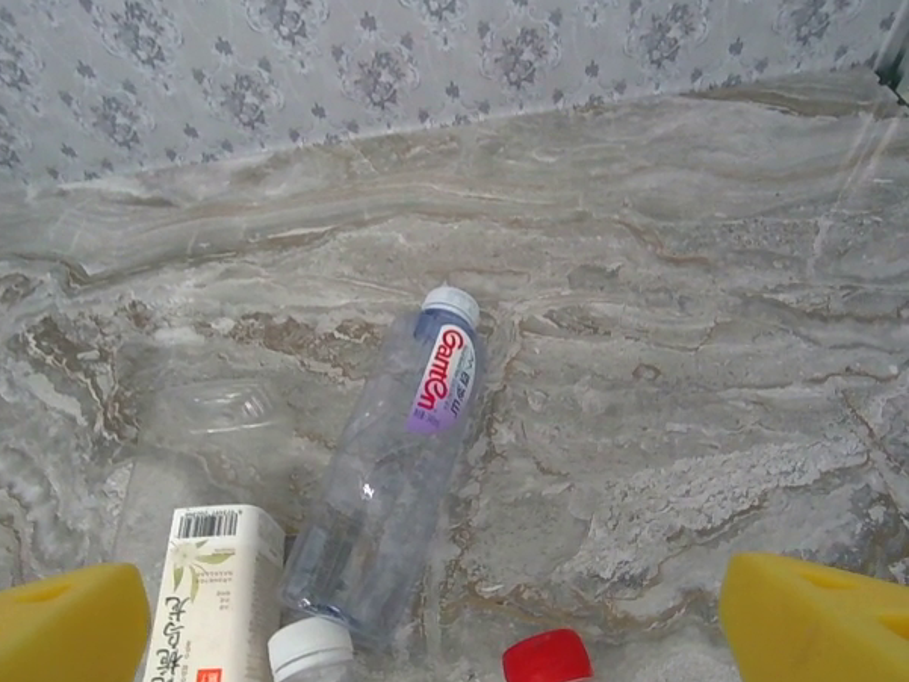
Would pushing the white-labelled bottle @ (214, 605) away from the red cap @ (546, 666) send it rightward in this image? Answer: no
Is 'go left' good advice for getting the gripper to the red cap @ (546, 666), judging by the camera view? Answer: no
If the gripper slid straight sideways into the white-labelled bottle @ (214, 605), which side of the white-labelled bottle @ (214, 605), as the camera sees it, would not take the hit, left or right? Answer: left
